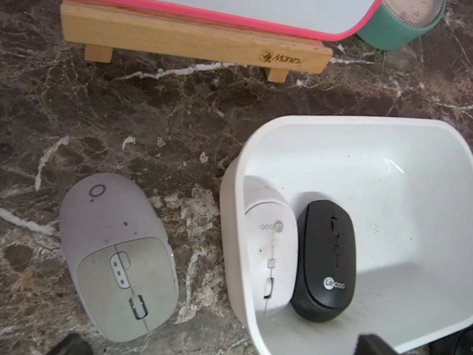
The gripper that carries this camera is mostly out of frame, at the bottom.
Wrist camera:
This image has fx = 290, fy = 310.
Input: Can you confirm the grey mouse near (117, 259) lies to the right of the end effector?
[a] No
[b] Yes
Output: a
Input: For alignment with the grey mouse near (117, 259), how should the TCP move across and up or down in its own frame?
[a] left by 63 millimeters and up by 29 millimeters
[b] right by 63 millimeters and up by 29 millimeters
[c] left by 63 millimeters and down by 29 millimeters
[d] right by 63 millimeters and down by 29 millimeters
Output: c
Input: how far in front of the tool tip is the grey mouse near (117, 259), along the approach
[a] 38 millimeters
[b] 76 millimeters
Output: b
